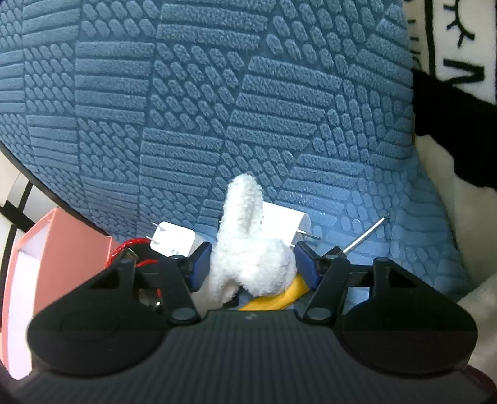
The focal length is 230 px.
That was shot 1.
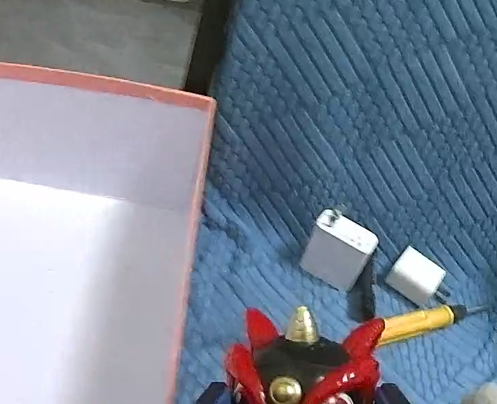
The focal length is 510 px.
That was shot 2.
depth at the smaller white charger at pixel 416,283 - 43.8 cm
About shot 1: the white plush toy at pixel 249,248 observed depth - 12.9 cm
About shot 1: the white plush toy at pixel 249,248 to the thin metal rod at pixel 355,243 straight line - 8.7 cm
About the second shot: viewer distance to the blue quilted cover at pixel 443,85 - 39.1 cm
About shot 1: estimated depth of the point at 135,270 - 7.8 cm
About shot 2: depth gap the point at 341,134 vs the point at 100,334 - 6.6 cm
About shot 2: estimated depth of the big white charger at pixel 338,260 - 42.7 cm
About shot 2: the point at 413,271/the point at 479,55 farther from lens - the point at 413,271
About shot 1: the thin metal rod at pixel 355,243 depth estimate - 16.2 cm
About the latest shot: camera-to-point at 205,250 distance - 43.4 cm
